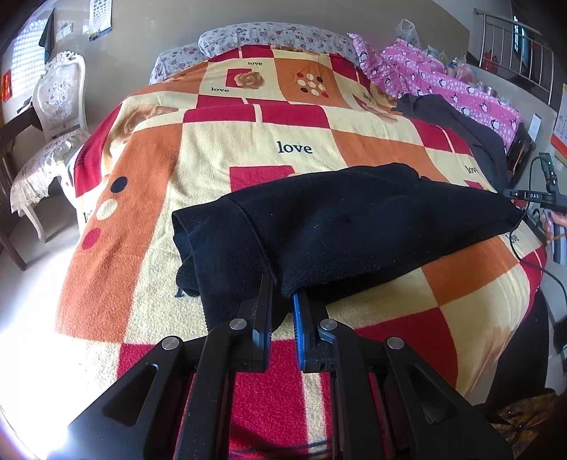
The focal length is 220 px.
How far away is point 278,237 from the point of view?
160 millimetres

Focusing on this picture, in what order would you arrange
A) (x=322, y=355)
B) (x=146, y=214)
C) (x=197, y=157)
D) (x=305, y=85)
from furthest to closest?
(x=305, y=85) → (x=197, y=157) → (x=146, y=214) → (x=322, y=355)

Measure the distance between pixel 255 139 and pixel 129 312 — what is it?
29.3cm

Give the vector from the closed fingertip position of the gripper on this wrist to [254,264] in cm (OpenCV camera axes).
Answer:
(-1.8, -1.2, 1.6)

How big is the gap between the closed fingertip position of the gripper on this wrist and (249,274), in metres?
0.03

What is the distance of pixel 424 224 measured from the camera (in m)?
0.16

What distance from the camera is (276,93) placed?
60.1cm

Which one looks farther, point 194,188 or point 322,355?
point 194,188

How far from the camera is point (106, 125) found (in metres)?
0.40

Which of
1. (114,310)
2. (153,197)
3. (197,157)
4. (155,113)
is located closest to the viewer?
(114,310)

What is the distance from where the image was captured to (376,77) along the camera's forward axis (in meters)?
0.87

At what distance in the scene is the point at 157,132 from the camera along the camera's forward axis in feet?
0.98

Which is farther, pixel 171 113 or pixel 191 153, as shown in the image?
pixel 171 113

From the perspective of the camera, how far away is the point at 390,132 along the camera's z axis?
391 millimetres

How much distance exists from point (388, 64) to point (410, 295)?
1.34 m

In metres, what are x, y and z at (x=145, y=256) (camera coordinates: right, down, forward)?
(-0.125, 0.023, 0.174)

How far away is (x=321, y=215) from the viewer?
0.572ft

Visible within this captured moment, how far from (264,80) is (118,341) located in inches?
31.79

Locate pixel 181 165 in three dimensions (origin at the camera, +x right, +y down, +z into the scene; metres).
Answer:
(-0.142, -0.096, 0.282)

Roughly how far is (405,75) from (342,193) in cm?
139.4

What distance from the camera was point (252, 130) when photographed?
0.33 m

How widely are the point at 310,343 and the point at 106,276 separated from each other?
190mm

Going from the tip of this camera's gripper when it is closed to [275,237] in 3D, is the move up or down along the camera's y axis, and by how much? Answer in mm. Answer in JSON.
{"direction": "up", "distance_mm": 30}

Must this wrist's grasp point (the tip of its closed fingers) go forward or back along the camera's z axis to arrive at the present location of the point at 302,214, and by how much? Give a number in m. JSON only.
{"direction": "forward", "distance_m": 0.046}

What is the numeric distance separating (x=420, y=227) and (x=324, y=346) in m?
0.15

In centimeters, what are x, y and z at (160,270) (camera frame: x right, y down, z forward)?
(-10.4, 3.4, 16.7)

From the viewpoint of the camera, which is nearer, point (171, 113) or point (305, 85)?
point (171, 113)
